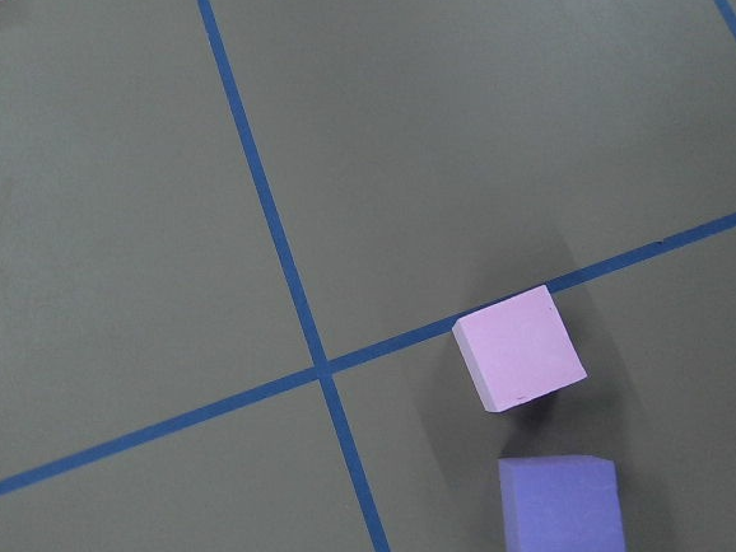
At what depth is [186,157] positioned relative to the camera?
0.477 metres

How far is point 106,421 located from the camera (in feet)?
1.439

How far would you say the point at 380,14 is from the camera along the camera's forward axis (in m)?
0.492

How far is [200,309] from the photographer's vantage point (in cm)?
45.1

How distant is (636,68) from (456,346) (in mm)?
267

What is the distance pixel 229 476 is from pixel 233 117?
0.912ft

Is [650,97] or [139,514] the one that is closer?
[139,514]

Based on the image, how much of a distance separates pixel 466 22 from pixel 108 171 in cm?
31.6

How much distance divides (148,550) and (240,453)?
0.296 ft

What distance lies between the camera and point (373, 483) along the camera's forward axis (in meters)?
0.417

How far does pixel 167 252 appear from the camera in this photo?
46.1 cm

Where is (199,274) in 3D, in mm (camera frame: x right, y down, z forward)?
(-129, -2, 456)

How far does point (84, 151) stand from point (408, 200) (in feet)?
0.874

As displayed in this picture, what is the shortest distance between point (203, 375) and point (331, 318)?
10.4 cm

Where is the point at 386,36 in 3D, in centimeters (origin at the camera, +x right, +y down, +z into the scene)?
(1.5, -19.9, 48.7)

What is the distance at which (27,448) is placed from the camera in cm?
43.9

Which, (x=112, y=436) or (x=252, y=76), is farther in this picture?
(x=252, y=76)

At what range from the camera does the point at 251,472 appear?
424 millimetres

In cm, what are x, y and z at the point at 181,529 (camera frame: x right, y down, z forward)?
(-13.1, 17.9, 42.0)

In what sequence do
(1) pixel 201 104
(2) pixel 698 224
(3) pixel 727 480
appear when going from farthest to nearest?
(1) pixel 201 104
(2) pixel 698 224
(3) pixel 727 480

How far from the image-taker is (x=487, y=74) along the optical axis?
0.474 metres

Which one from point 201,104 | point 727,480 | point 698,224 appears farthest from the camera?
point 201,104
